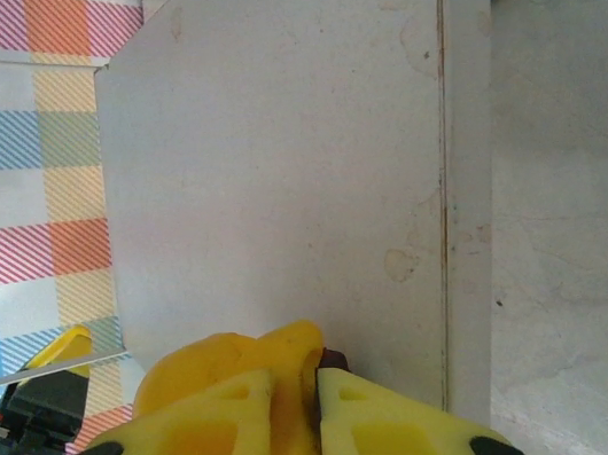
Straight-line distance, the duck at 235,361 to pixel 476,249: 6 centimetres.
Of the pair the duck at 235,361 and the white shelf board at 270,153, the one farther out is the white shelf board.
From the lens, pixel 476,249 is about 9 centimetres away.
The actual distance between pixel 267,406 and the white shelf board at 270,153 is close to 8 centimetres.
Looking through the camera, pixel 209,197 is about 17 centimetres away.
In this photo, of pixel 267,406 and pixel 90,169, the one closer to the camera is pixel 267,406.
